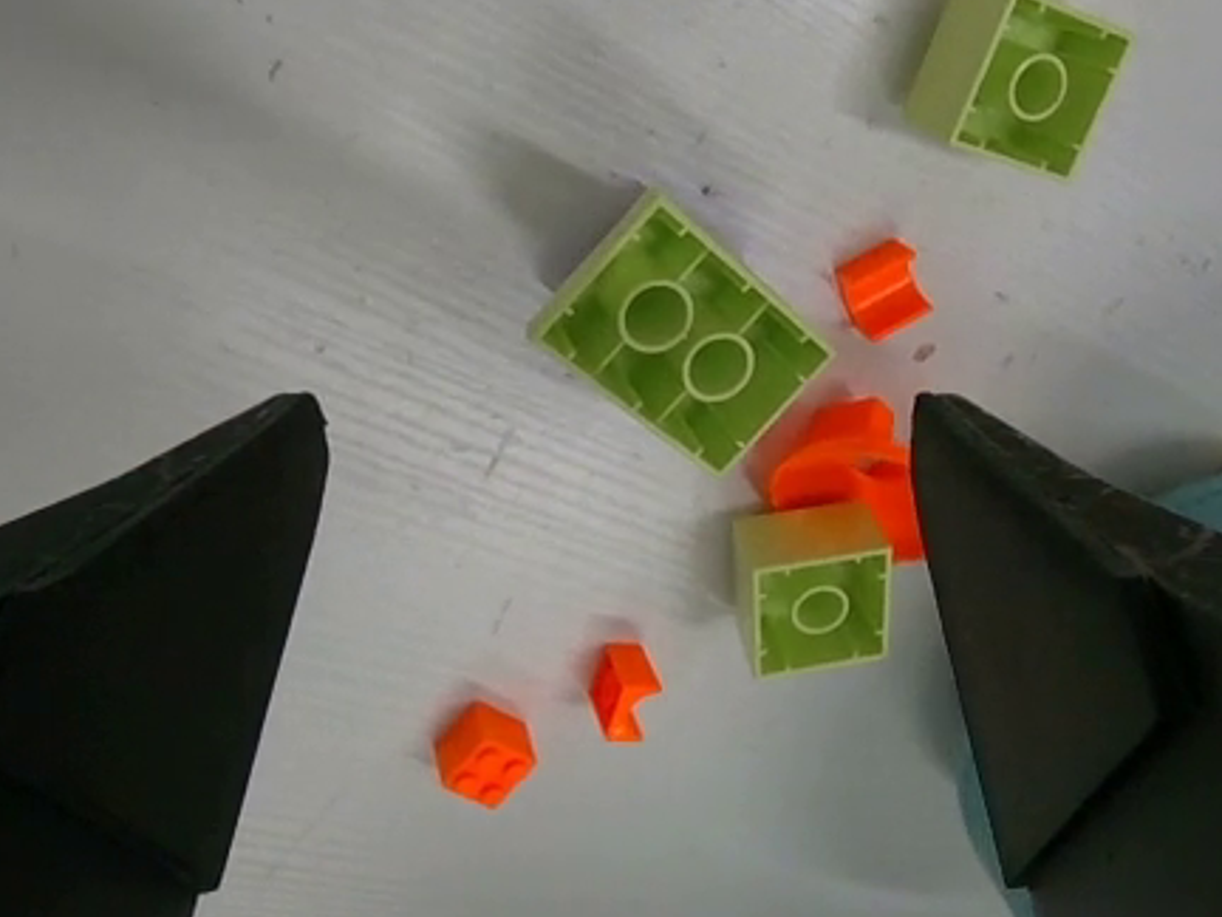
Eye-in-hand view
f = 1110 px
The lime green brick seen at x=1019, y=69 — how wide is it in reality, in millimeters? -> 36 mm
The lime green brick seen at x=1019, y=69 — depth, in millimeters? -> 210 mm
